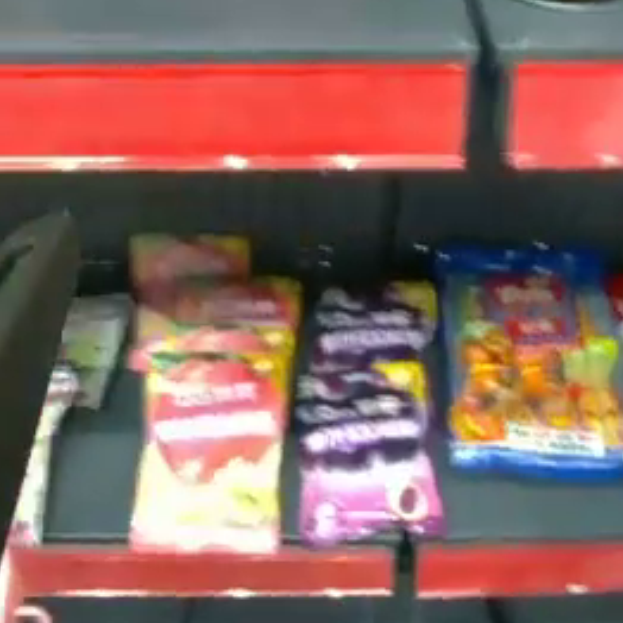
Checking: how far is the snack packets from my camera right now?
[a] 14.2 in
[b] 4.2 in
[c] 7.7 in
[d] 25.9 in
d
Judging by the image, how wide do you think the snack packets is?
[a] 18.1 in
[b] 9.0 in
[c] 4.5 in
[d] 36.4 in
c
